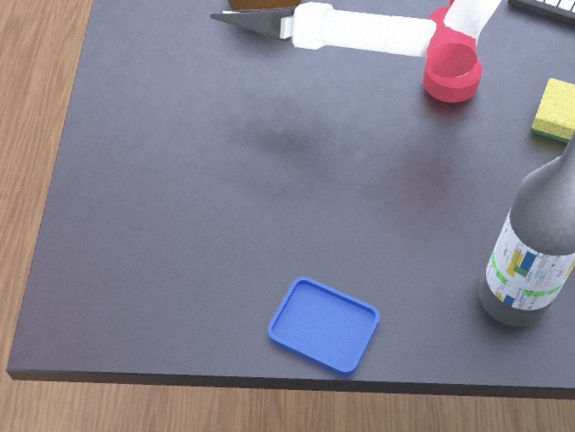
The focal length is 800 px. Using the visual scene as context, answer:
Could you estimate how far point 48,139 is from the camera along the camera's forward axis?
2213 millimetres

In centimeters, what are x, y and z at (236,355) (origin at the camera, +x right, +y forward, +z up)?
(-5.5, 85.5, -14.9)

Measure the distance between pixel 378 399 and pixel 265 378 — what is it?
1.010m

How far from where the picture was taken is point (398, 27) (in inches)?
35.94

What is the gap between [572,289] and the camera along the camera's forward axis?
0.897 meters

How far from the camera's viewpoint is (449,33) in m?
0.885

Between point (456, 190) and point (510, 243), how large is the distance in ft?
0.668

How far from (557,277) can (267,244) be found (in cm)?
32.0

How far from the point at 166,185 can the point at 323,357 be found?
0.964ft

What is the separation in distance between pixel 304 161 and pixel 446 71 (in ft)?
0.666

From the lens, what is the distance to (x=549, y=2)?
1.124m

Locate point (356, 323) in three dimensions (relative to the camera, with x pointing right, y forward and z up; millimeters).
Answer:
(75, 872, -117)

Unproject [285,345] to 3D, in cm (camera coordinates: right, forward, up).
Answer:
(-0.2, 84.9, -13.7)

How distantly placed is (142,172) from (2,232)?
47.19 inches

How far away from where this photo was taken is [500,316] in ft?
2.845

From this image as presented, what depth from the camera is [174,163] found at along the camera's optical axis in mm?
997

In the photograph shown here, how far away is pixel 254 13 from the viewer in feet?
3.109

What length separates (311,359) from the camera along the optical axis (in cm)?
84.5
